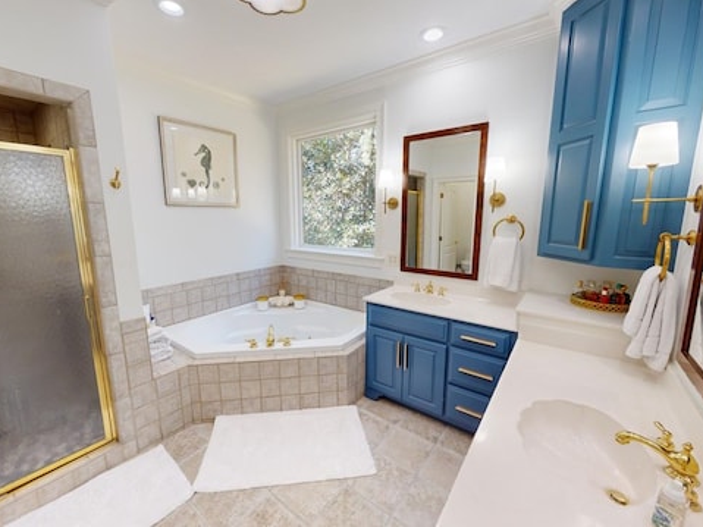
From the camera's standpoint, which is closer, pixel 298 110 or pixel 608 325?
pixel 608 325

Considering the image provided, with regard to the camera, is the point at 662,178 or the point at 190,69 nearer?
the point at 662,178

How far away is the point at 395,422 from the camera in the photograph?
2.27 meters

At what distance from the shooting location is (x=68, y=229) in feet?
5.09

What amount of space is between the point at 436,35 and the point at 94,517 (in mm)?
3306

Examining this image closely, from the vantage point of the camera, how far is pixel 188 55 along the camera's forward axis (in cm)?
216

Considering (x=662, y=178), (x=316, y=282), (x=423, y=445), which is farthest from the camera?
(x=316, y=282)

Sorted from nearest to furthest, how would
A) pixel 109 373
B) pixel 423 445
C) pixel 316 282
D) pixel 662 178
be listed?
pixel 662 178 < pixel 109 373 < pixel 423 445 < pixel 316 282

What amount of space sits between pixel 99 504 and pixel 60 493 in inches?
9.0

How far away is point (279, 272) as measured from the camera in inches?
141

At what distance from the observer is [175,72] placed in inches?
95.2

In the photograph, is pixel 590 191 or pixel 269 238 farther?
pixel 269 238

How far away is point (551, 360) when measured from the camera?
152cm

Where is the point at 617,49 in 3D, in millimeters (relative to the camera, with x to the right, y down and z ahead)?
(1176, -957, 1459)

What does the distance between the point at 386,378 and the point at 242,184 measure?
7.37 feet

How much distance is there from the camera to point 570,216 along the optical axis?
1.74 metres

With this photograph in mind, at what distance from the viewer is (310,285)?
133 inches

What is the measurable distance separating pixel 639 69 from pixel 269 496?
2683 mm

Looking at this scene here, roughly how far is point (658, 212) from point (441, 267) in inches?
51.3

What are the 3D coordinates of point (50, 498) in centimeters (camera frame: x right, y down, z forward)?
(-155, 121, 155)

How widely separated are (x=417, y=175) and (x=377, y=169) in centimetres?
36

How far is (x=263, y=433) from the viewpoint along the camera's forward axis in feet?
6.85

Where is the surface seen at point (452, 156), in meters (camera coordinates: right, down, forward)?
(0.76, -0.82, 2.43)
